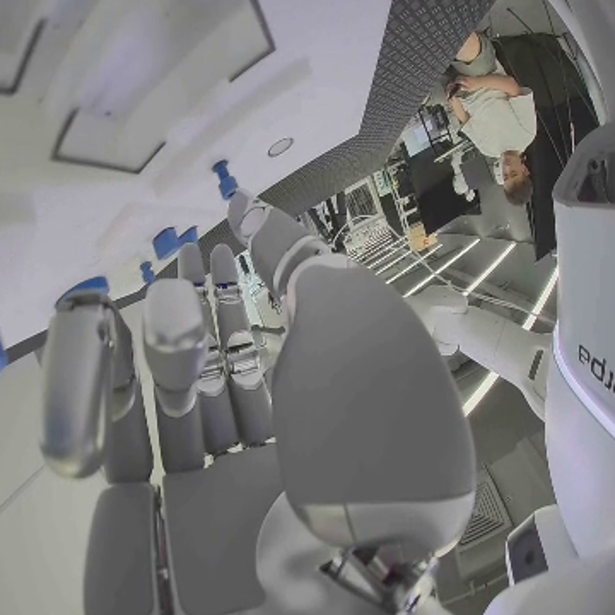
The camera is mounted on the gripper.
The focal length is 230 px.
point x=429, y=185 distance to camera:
2.2 metres
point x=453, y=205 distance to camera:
2.3 metres
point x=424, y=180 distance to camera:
2.2 metres
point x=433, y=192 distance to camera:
2.2 metres
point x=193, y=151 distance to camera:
0.1 metres
